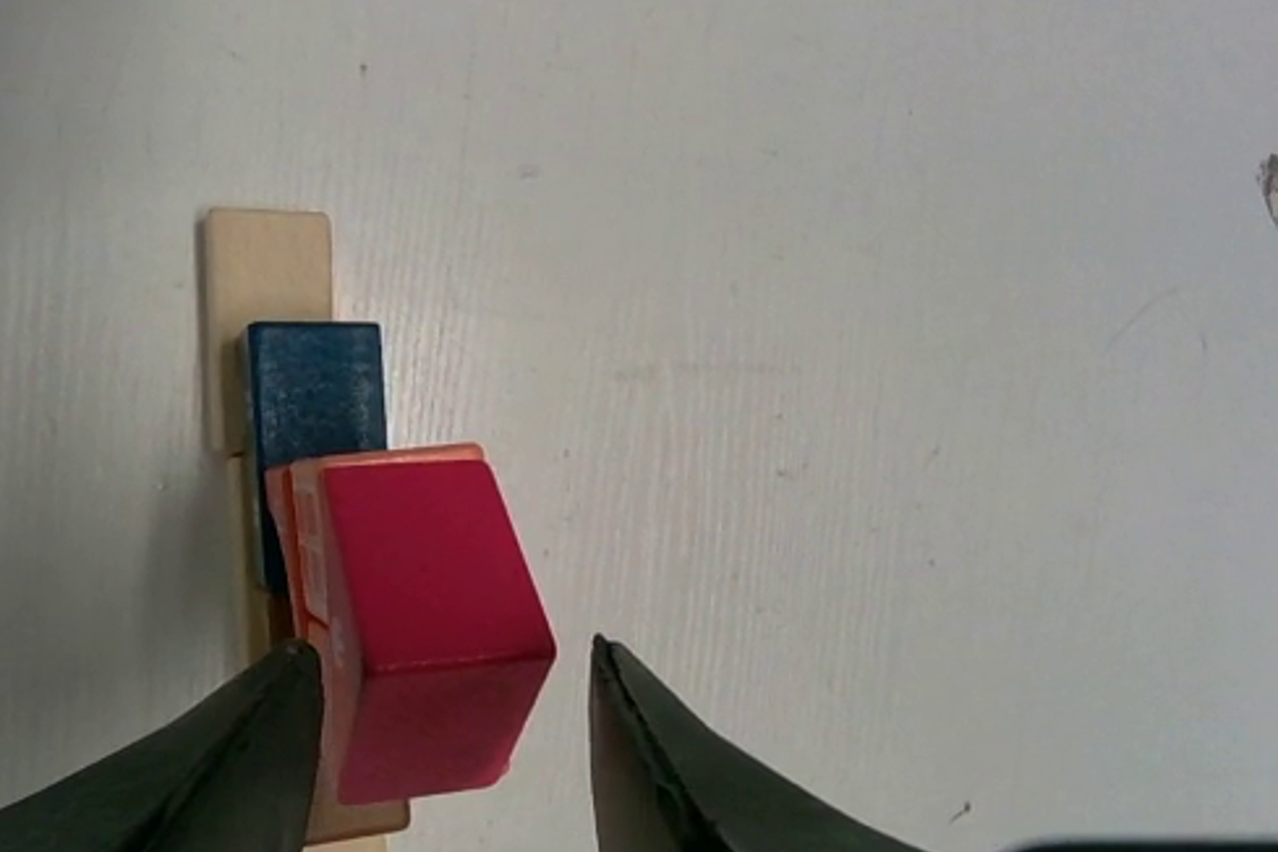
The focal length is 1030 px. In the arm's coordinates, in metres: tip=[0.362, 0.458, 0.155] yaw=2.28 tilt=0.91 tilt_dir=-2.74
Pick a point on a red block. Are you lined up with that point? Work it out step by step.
Red block: pixel (419, 605)
Spot straight below the gripper: (442, 657)
Gap right in the picture ≈ -0.002 m
Gap up in the picture ≈ 0.007 m
Picture right, in the arm's axes = (cos(yaw), sin(yaw)) = (cos(2.28), sin(2.28)) = (-0.651, 0.759)
Picture up, in the arm's axes = (-sin(yaw), cos(yaw)) = (-0.759, -0.651)
Move = gap right × picture right + gap up × picture up = -0.002 × (-0.651, 0.759) + 0.007 × (-0.759, -0.651) = (-0.004, -0.006) m
Goal = tip + move = (0.362, 0.458) + (-0.004, -0.006) = (0.358, 0.452) m
Distance to move = √((-0.004)² + (-0.006)²) = 0.007 m
Lined up (within 0.02 m)? 0.007 < 0.02, so yes
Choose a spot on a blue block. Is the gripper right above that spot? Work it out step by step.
Blue block: pixel (314, 390)
Spot straight below the gripper: (442, 657)
Gap right in the picture ≈ -0.003 m
Gap up in the picture ≈ 0.047 m
Picture right, in the arm's axes = (cos(yaw), sin(yaw)) = (cos(2.28), sin(2.28)) = (-0.651, 0.759)
Picture up, in the arm's axes = (-sin(yaw), cos(yaw)) = (-0.759, -0.651)
Move = gap right × picture right + gap up × picture up = -0.003 × (-0.651, 0.759) + 0.047 × (-0.759, -0.651) = (-0.034, -0.033) m
Goal = tip + move = (0.362, 0.458) + (-0.034, -0.033) = (0.328, 0.425) m
Distance to move = √((-0.034)² + (-0.033)²) = 0.047 m
Lined up (within 0.02 m)? 0.047 ≥ 0.02, so no
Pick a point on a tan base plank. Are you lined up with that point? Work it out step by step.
Tan base plank: pixel (265, 299)
Spot straight below the gripper: (442, 657)
Gap right in the picture ≈ -0.010 m
Gap up in the picture ≈ 0.073 m
Picture right, in the arm's axes = (cos(yaw), sin(yaw)) = (cos(2.28), sin(2.28)) = (-0.651, 0.759)
Picture up, in the arm's axes = (-sin(yaw), cos(yaw)) = (-0.759, -0.651)
Move = gap right × picture right + gap up × picture up = -0.010 × (-0.651, 0.759) + 0.073 × (-0.759, -0.651) = (-0.049, -0.055) m
Goal = tip + move = (0.362, 0.458) + (-0.049, -0.055) = (0.313, 0.403) m
Distance to move = √((-0.049)² + (-0.055)²) = 0.074 m
Lined up (within 0.02 m)? 0.074 ≥ 0.02, so no
